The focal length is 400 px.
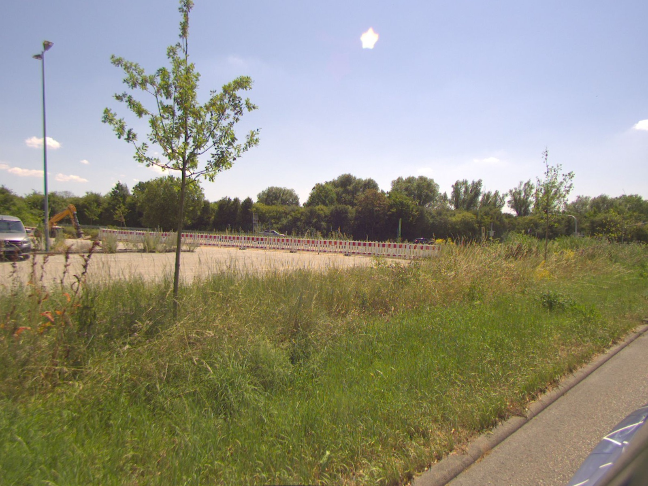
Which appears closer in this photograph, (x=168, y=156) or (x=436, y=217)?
(x=168, y=156)

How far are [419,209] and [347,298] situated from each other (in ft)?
242

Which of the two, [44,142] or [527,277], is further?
[44,142]

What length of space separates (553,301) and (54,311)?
27.8ft

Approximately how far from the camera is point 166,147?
17.4 ft

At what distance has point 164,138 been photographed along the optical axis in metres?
5.82

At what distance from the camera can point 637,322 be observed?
738 centimetres

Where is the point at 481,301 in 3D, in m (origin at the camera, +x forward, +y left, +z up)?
(7.05, -2.65, -0.95)

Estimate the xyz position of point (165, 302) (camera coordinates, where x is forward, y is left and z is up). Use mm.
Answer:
(5870, 2378, -859)

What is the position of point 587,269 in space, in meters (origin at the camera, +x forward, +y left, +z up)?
(14.38, -8.89, -0.85)

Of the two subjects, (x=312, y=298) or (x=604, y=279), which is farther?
(x=604, y=279)

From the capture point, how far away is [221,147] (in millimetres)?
5085

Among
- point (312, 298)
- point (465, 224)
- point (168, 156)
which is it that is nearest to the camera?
point (168, 156)

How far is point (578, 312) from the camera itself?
292 inches

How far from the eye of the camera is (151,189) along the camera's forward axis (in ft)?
155

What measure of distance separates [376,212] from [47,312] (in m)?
70.8

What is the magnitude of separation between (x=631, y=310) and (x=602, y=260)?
815cm

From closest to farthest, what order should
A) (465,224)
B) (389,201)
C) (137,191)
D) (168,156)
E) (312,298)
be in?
(168,156), (312,298), (137,191), (389,201), (465,224)

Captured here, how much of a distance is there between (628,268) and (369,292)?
44.5 ft

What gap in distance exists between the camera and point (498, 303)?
729cm

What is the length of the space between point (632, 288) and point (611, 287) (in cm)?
145

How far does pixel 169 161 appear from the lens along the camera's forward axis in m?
4.98

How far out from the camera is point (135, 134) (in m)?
5.59
